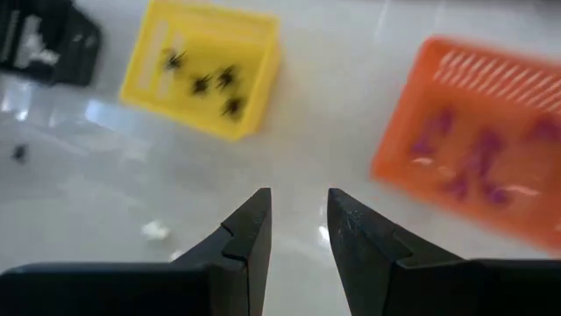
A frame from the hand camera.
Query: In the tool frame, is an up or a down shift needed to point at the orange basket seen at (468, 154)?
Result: You'd move down.
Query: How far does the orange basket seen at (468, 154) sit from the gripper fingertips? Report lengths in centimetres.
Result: It's 19.6 cm.
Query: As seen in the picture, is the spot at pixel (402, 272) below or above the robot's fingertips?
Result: The spot at pixel (402, 272) appears below the robot's fingertips in the picture.
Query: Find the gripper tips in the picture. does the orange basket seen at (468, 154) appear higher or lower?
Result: The orange basket seen at (468, 154) is higher in the picture.
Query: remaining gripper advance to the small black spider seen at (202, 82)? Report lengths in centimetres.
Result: Still 23.9 cm.
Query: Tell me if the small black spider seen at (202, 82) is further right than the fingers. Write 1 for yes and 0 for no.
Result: 0
